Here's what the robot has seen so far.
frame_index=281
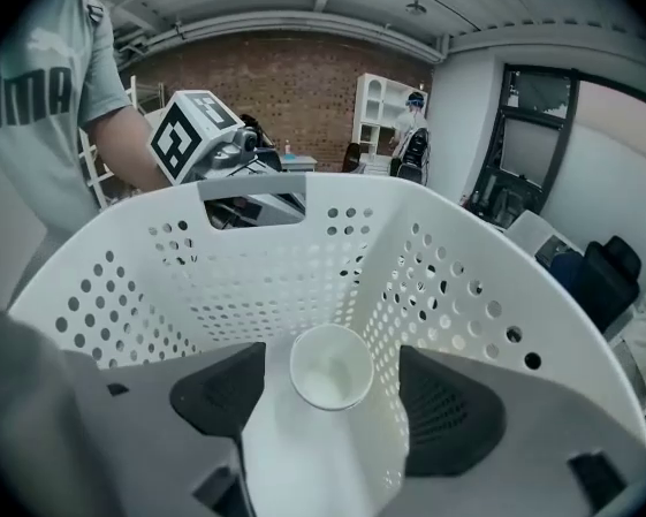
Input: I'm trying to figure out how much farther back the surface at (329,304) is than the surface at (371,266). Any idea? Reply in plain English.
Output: Relative to the surface at (371,266), the surface at (329,304) is further back by 2.9 cm.
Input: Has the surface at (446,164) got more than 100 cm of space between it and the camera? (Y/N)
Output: Y
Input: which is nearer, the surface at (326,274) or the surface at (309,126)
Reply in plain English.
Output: Of the surface at (326,274) and the surface at (309,126), the one in front from the camera's view is the surface at (326,274).
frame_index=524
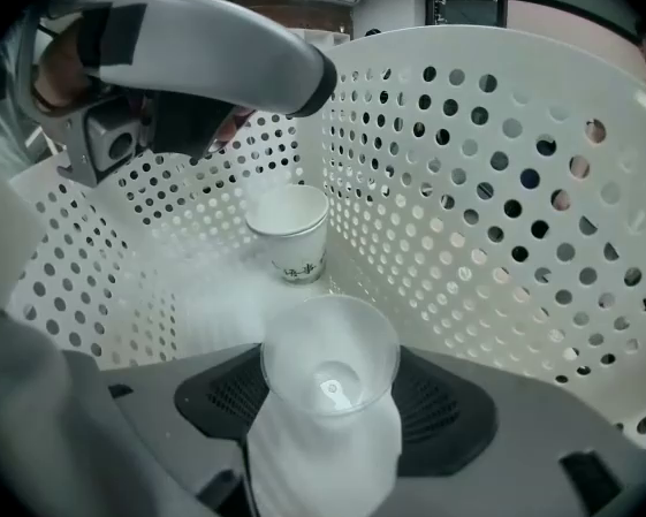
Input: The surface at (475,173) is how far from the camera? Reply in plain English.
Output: Looking through the camera, the surface at (475,173) is about 6.4 cm away.
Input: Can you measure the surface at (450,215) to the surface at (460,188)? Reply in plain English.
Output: As the crow flies, the surface at (450,215) to the surface at (460,188) is 1.7 cm.
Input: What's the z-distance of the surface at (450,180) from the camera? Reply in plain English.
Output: The surface at (450,180) has a depth from the camera of 7.8 cm.
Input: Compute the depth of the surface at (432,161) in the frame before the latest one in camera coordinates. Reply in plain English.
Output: The surface at (432,161) in the frame before the latest one is at a depth of 219.3 cm.
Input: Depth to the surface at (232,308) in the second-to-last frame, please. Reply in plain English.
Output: Looking through the camera, the surface at (232,308) in the second-to-last frame is about 17.5 cm away.
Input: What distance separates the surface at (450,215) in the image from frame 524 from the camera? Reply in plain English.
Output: The surface at (450,215) in the image from frame 524 sits 8.6 cm from the camera.
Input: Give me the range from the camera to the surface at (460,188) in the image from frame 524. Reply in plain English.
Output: The distance between the lens and the surface at (460,188) in the image from frame 524 is 7.5 cm.
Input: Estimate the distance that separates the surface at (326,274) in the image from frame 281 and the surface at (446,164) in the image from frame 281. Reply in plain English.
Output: As the crow flies, the surface at (326,274) in the image from frame 281 to the surface at (446,164) in the image from frame 281 is 289.8 cm.
